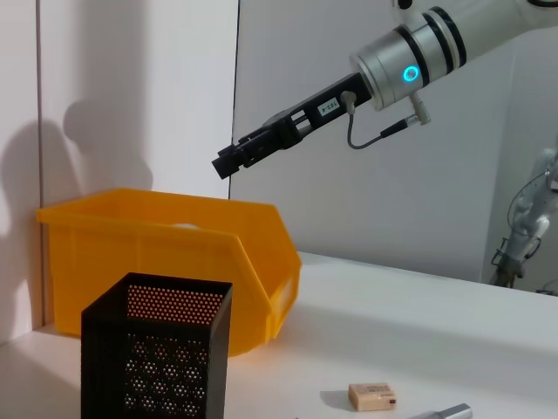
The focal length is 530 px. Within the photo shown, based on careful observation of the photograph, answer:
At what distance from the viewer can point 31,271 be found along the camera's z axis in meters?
0.502

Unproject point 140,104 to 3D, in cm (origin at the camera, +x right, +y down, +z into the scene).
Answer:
(-15.5, -12.6, 62.4)

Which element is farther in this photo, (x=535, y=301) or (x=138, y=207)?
(x=535, y=301)

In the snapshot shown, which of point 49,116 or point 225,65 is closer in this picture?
point 49,116

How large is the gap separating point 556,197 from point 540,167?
23.9cm

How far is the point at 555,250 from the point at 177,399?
7.125 ft

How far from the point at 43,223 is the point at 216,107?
0.366 metres

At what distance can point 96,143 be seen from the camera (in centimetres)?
56.2

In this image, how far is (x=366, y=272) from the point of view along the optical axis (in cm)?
76.2

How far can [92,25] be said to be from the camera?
53.2 cm

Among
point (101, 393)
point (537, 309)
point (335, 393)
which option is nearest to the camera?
point (101, 393)

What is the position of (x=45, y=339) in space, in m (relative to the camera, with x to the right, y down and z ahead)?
(-0.209, 0.117, 0.493)

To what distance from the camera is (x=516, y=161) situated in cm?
223.5

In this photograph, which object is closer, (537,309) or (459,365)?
(459,365)

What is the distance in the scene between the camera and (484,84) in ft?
2.459

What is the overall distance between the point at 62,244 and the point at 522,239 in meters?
1.750

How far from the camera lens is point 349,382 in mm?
452

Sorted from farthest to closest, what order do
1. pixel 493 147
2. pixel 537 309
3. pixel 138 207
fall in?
pixel 493 147 → pixel 537 309 → pixel 138 207

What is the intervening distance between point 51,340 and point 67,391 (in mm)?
94

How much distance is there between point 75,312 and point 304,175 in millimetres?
450

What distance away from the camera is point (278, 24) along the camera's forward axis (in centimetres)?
81.5

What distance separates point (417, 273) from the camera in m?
0.772

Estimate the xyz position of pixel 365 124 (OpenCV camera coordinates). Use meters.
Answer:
(0.140, -0.132, 0.804)
